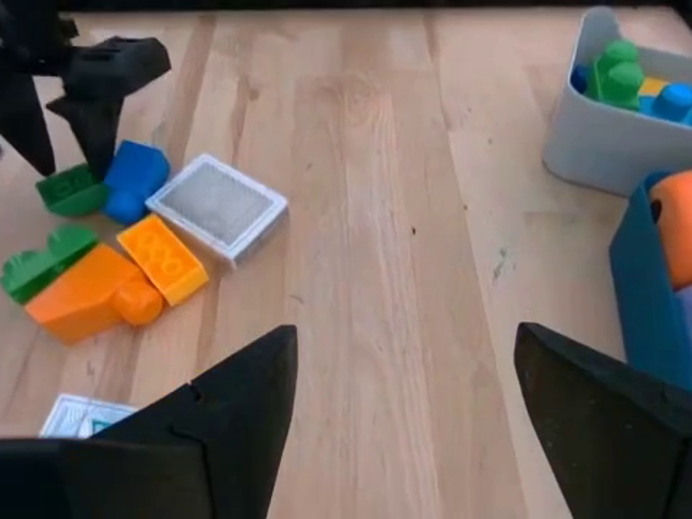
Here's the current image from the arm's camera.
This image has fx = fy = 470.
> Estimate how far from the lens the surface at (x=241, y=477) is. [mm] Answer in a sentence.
The range from the camera to the surface at (x=241, y=477) is 71 mm.
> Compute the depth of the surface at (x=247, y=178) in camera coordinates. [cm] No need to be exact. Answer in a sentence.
The estimated depth of the surface at (x=247, y=178) from the camera is 37 cm.
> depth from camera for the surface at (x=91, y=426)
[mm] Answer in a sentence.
The surface at (x=91, y=426) lies at roughly 262 mm from the camera.
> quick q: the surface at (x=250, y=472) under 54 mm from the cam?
no
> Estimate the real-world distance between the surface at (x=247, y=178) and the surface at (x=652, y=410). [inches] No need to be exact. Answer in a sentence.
The actual distance between the surface at (x=247, y=178) and the surface at (x=652, y=410) is close to 13 in.
